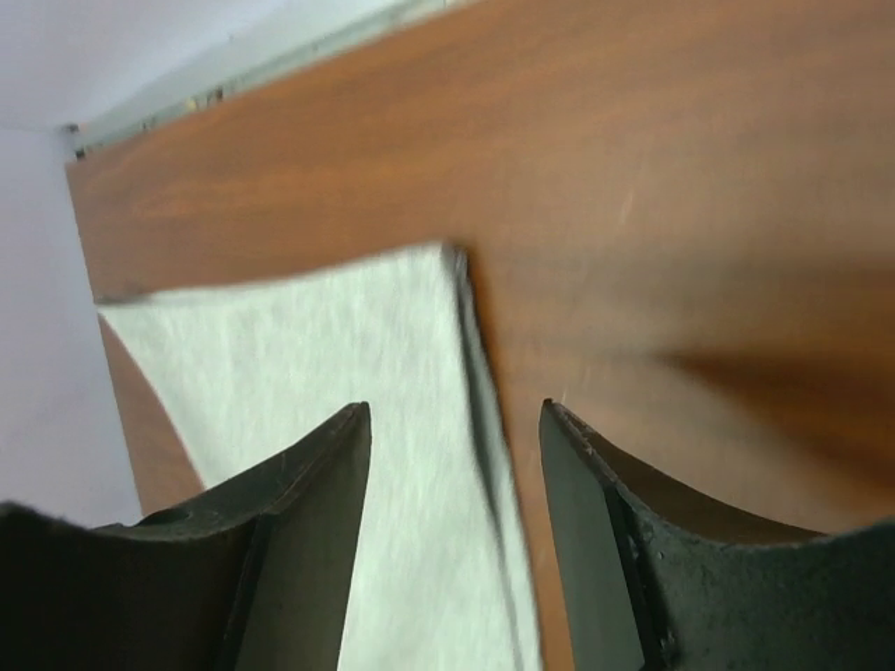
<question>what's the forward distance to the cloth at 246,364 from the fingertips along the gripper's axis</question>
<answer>14 cm.</answer>
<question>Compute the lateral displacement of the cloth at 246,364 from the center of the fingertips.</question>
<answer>Left 14 cm.</answer>
